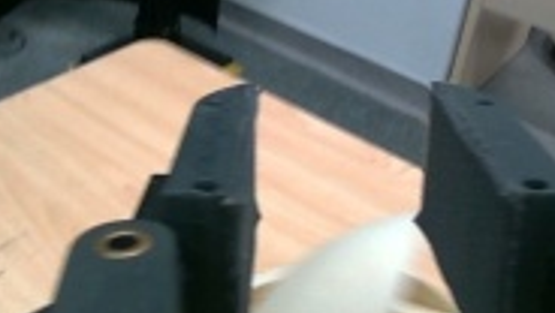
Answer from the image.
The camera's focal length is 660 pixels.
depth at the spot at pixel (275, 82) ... 1.79 m.
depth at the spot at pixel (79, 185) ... 0.50 m.
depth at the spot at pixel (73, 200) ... 0.49 m.
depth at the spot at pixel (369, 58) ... 1.78 m.
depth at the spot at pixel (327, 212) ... 0.50 m.
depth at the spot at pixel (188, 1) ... 1.66 m.
